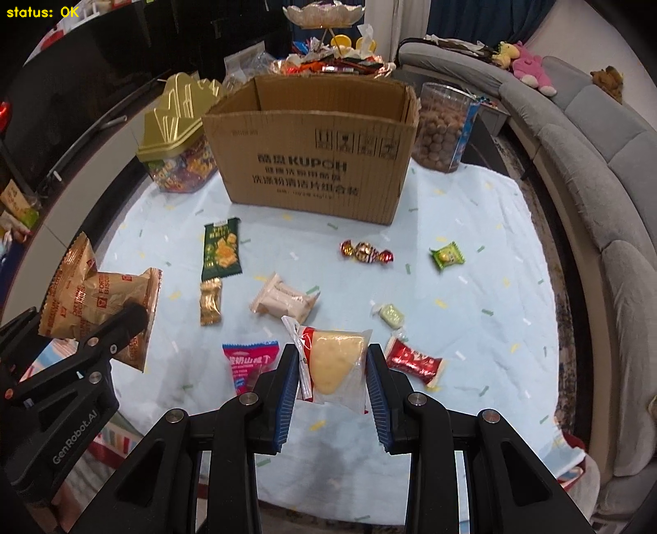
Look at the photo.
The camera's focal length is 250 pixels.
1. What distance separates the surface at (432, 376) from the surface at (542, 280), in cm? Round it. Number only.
24
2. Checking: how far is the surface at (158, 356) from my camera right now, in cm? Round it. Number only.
24
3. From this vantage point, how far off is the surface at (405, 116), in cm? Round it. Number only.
27
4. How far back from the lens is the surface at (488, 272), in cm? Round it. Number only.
29
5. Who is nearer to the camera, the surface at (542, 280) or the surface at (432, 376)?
surface at (432, 376)
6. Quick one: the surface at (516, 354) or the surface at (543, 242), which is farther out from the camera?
surface at (543, 242)
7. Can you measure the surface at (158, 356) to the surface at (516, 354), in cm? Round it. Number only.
42
